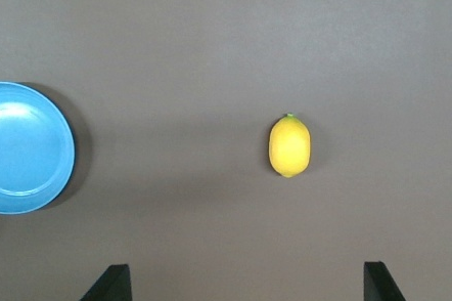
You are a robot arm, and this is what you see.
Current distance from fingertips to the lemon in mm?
around 391 millimeters
